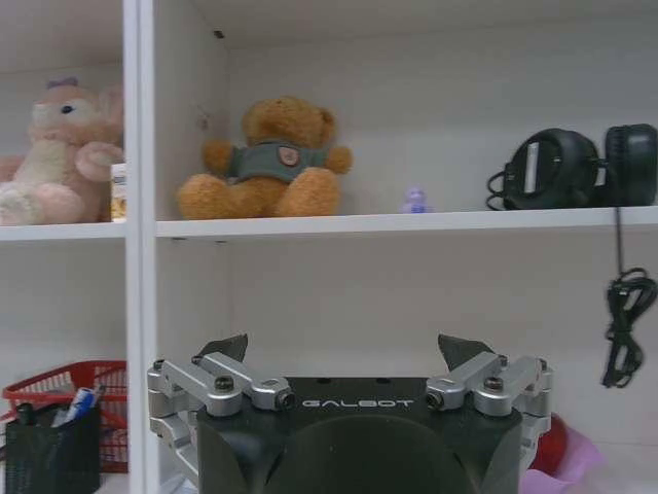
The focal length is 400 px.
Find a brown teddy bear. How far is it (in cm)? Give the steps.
Location: (284, 172)
Endpoints: (203, 159), (350, 154)
Span in pixels = sqrt((350 - 203)**2 + (159 - 154)**2) = 147 px
Physical span ~ 22.0 cm
Depth = focal length * physical span / span in pixels = 400 * 22.0 / 147 = 59.9 cm
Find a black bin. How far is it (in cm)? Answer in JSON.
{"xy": [51, 460], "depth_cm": 45.7}
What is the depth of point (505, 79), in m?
0.65
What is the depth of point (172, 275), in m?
0.51
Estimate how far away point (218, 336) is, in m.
0.65
